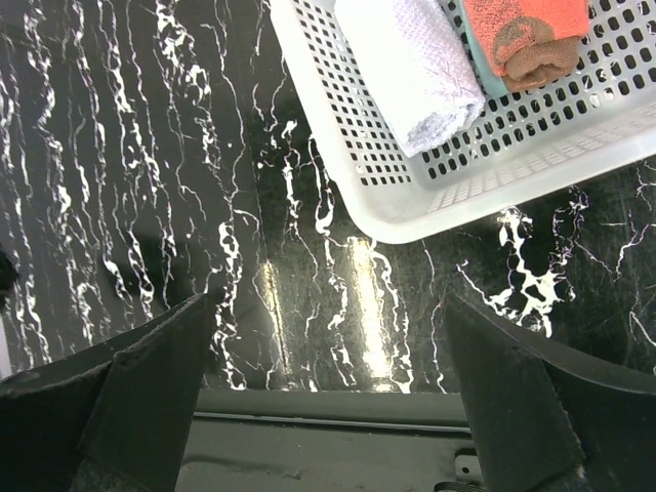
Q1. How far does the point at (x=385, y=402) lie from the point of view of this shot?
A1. Roughly 413 millimetres from the viewpoint.

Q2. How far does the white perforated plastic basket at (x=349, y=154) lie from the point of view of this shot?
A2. Roughly 298 millimetres from the viewpoint.

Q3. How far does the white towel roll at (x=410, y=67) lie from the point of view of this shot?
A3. Roughly 305 millimetres from the viewpoint.

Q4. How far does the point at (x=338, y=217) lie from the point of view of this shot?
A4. Roughly 412 millimetres from the viewpoint.

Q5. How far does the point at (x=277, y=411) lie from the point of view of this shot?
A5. Roughly 476 millimetres from the viewpoint.

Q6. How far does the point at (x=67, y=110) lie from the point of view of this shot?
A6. Roughly 582 millimetres from the viewpoint.

